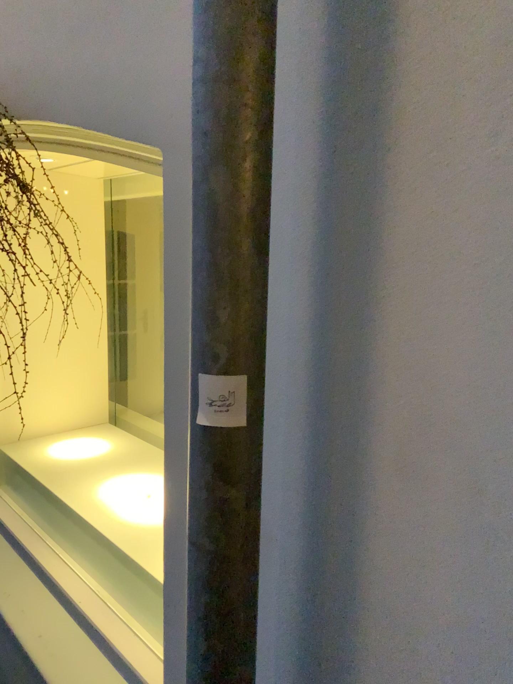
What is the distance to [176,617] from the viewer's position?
3.08 ft

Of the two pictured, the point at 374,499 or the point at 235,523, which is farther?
the point at 374,499

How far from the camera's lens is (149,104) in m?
0.86

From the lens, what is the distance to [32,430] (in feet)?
7.66

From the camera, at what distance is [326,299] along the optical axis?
62cm

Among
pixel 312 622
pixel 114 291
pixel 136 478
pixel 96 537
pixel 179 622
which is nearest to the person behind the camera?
pixel 312 622

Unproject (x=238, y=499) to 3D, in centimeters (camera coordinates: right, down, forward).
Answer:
(-2, 16, 55)

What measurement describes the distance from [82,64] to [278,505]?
2.74ft

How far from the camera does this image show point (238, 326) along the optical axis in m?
0.52

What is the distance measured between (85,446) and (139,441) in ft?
0.71

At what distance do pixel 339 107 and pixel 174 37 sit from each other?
0.34 m

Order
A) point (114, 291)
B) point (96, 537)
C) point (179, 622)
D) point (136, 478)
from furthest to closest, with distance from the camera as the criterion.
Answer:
point (114, 291)
point (136, 478)
point (96, 537)
point (179, 622)

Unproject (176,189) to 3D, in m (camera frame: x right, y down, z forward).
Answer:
(-0.12, -0.21, 0.84)

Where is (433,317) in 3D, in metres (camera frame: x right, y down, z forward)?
(0.16, -0.02, 0.52)

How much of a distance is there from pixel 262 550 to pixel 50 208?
879 mm

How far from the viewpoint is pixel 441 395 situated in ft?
1.72

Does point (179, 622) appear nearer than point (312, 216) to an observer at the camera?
No

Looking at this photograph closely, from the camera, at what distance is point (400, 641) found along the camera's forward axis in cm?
58

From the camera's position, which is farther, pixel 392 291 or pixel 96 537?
pixel 96 537

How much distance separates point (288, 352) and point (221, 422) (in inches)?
6.5

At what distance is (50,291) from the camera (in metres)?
1.18

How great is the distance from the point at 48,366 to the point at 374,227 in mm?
1888

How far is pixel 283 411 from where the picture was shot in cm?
69
